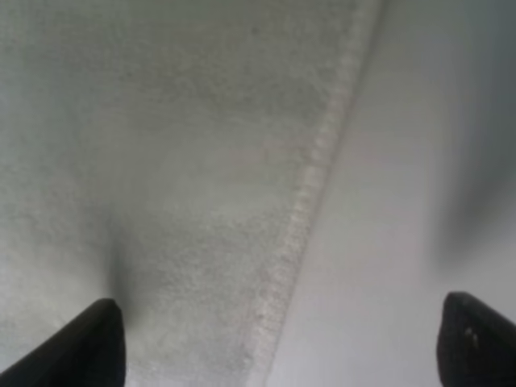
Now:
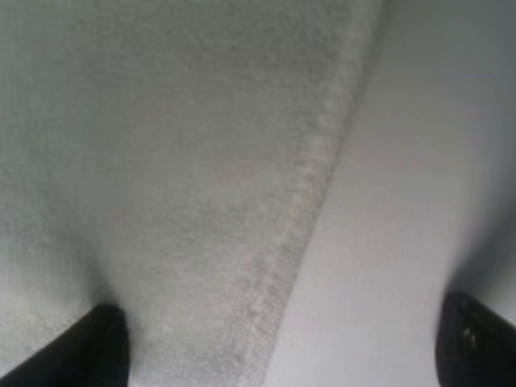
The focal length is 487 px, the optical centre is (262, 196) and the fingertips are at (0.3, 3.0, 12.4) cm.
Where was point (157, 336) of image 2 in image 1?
[173, 346]
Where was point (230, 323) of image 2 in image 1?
[238, 328]
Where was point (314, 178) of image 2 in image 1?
[308, 200]
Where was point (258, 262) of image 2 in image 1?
[261, 273]
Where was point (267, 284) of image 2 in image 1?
[271, 290]
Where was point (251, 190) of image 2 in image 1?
[254, 210]
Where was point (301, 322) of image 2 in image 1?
[302, 322]
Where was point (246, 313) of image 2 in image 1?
[252, 317]
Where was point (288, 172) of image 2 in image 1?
[286, 195]
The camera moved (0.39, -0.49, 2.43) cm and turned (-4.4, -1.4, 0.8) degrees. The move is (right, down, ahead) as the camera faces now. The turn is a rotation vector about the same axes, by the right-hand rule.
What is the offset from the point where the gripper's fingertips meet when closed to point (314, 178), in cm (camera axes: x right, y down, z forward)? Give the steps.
Same point in image 1: (308, 200)
Lens distortion: small
Without the rotation = (308, 200) rotated by (4.4, 1.4, -0.8) degrees = (320, 162)
Shift in y = 162 - 178 = -16 px
Pixels from centre = 162 - 196 = -34 px
Depth = (focal length · move down - pixels from centre · move ahead) / shift = (487 · (-0.49) - (-34) · 2.43) / (-16) = (-238.63 - (-82.62)) / (-16) = -156.01 / (-16) = 9.8 cm
Right of the camera = (x - centre x) · depth / focal length = (314 - 262) · 9.8 / 487 = 1.0 cm
Down from the camera = (y - centre y) · depth / focal length = (178 - 196) · 9.8 / 487 = -0.4 cm
Offset = (right, down, depth) - fingertips = (1.0, -0.4, 9.8) - (0.3, 3.0, 12.4) = (0.7, -3.4, -2.6) cm
Between the fingers? no
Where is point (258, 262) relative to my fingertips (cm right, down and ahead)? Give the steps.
Same point in image 1: (261, 273)
Lens distortion: small
Without the rotation = (261, 273) rotated by (4.4, 1.4, -0.8) degrees = (274, 235)
Shift in y = 235 - 262 = -27 px
Pixels from centre = 235 - 196 = 39 px
Depth = (focal length · move down - pixels from centre · move ahead) / shift = (487 · (-0.49) - 39 · 2.43) / (-27) = (-238.63 - 94.77) / (-27) = -333.4 / (-27) = 12.3 cm
Right of the camera = (x - centre x) · depth / focal length = (258 - 262) · 12.3 / 487 = -0.1 cm
Down from the camera = (y - centre y) · depth / focal length = (262 - 196) · 12.3 / 487 = 1.7 cm
Offset = (right, down, depth) - fingertips = (-0.1, 1.7, 12.3) - (0.3, 3.0, 12.4) = (-0.4, -1.3, -0.1) cm
Between the fingers? maybe
